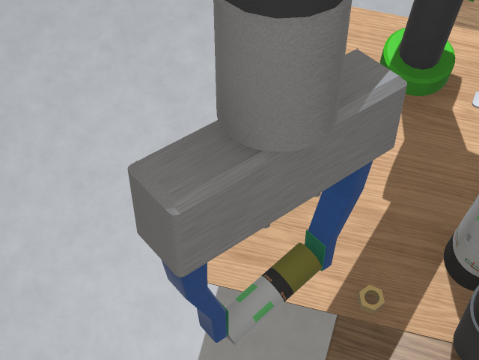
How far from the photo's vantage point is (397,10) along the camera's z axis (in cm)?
221.8

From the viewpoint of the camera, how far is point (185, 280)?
0.35m

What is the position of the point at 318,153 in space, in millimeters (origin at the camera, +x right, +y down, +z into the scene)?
(37, -13, 342)

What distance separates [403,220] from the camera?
2.817 feet

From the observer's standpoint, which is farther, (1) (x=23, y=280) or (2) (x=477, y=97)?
(1) (x=23, y=280)

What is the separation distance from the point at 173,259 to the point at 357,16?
0.76 meters

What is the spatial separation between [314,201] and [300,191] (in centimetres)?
52.3

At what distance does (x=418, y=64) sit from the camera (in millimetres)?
914

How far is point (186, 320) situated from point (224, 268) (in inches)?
37.89

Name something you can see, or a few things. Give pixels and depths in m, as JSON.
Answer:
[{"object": "nut", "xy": [374, 292], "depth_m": 0.808}]

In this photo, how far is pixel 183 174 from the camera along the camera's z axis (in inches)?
12.15

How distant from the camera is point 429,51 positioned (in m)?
0.89

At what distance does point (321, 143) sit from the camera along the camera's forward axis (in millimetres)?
338

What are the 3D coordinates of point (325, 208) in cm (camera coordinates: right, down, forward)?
(5.0, 1.6, 42.4)

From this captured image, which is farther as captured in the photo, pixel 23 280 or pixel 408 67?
pixel 23 280

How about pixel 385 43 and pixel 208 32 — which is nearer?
pixel 385 43

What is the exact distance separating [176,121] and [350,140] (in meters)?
1.69

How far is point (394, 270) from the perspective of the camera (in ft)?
2.72
